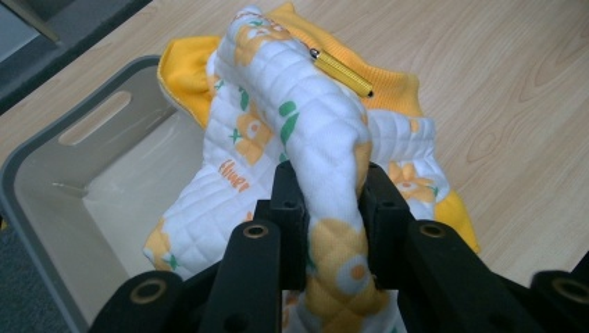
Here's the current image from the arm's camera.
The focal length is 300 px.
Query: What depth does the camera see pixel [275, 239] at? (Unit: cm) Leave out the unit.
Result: 6.9
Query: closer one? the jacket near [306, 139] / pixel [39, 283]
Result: jacket near [306, 139]
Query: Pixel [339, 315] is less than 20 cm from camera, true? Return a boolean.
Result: true
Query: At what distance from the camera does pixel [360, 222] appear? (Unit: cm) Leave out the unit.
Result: 8.4
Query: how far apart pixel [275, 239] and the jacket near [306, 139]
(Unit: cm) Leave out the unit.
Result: 3.3
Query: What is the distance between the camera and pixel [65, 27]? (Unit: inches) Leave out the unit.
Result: 48.9
